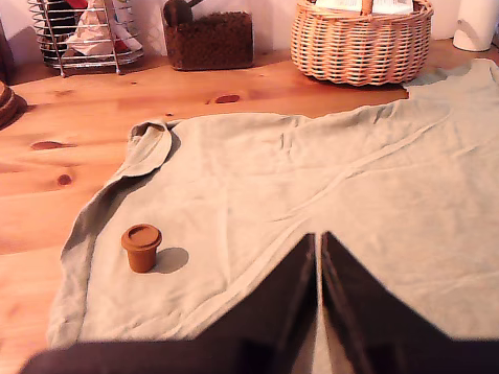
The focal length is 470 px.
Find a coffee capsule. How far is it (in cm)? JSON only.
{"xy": [141, 246], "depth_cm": 37.2}
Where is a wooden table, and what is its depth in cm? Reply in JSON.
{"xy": [22, 190], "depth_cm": 48.2}
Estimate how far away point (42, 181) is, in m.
0.50
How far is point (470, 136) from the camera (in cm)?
59.9
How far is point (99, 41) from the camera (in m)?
0.73
